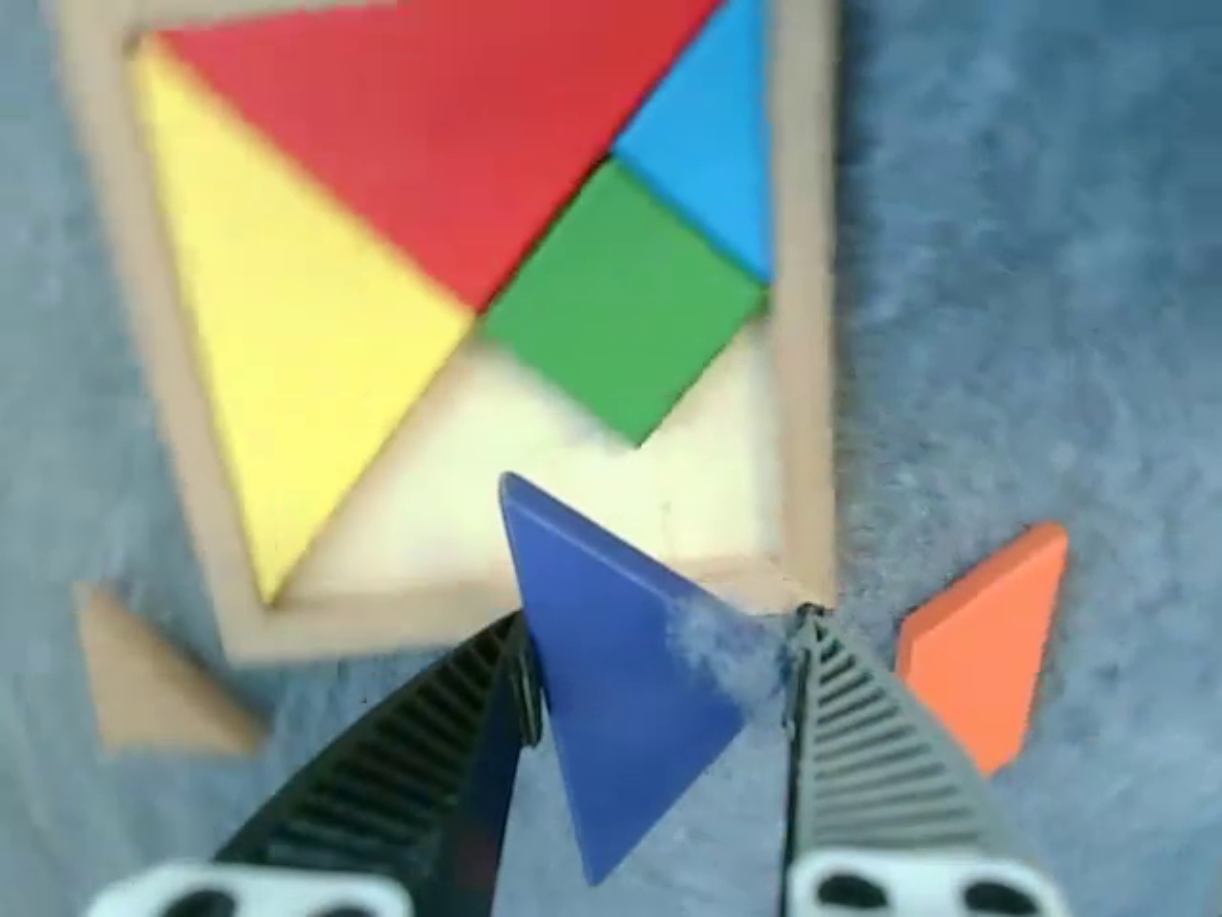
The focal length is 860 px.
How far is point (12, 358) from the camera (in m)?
0.166
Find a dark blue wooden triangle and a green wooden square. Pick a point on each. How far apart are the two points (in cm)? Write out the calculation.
Dark blue wooden triangle: pixel (617, 719), depth ≈ 12.0 cm
Green wooden square: pixel (621, 306), depth ≈ 14.6 cm
Gap across the image ≈ 6.2 cm
Depth gap = 14.6 - 12.0 = 2.6 cm
Straight-line distance = √(gap across the image² + depth gap²) = √(6.2² + 2.6²) = 6.7 cm
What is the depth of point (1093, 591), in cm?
17.2
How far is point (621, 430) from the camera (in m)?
0.155
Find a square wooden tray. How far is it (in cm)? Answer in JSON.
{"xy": [804, 287], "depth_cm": 14.5}
